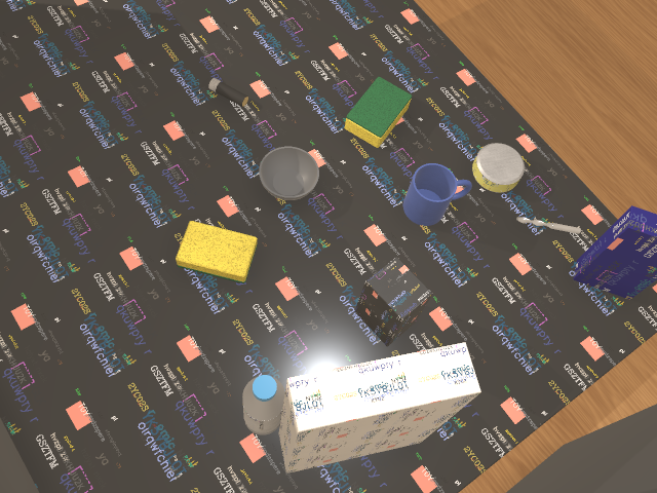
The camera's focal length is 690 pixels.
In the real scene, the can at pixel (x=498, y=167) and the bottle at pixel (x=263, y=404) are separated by 59.0 cm, point to point.
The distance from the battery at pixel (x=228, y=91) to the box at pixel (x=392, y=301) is 50.5 cm.
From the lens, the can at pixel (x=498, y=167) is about 117.7 cm away.
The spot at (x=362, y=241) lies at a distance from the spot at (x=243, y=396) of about 35.7 cm.
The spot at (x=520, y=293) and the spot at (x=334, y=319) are 31.1 cm apart.
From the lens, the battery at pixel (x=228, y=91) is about 121.1 cm away.
